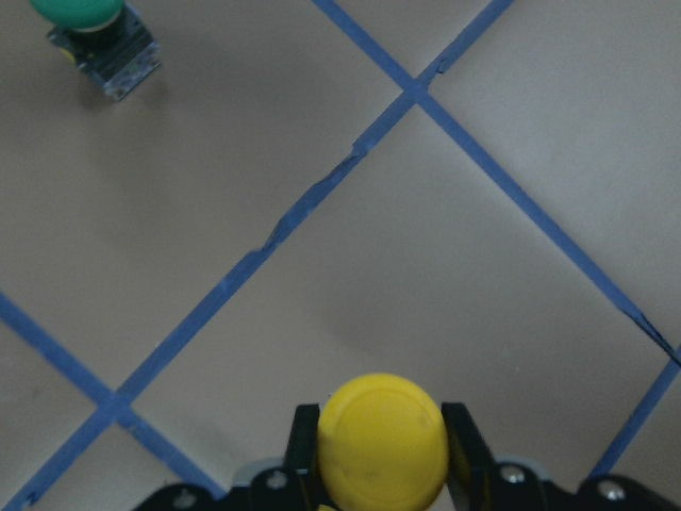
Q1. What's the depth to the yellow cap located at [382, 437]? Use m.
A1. 0.14

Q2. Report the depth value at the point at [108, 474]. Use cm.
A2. 24

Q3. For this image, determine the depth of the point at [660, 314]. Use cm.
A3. 31

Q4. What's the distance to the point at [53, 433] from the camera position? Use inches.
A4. 9

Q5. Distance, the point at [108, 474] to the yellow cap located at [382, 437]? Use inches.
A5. 7

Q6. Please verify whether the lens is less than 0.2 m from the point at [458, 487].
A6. yes

